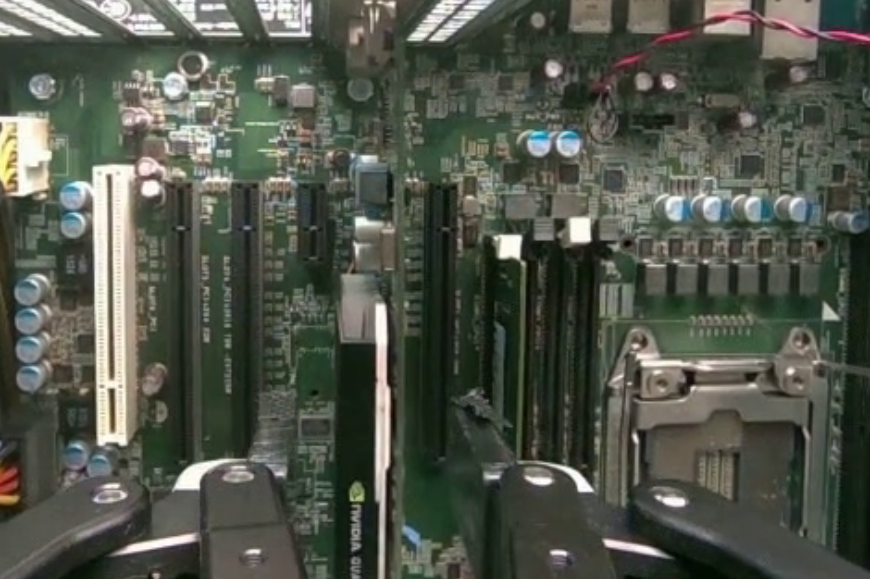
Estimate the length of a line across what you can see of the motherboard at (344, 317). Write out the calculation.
True span ≈ 27.2 cm
Endpoints: (20, 357), (847, 257)
Span in the image = √((847 − 20)² + (357 − 257)²) = 833 px
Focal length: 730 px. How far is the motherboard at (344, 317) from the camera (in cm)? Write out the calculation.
Depth = focal length × true span ÷ span in the image = 730 × 27.2 ÷ 833 = 23.8 cm
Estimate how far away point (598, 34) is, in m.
0.23
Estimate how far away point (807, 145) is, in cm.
23.9
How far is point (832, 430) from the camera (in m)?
0.24
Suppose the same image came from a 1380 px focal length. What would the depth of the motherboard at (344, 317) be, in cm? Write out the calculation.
Depth = focal length × true span ÷ span in the image = 1380 × 27.2 ÷ 833 = 45.1 cm
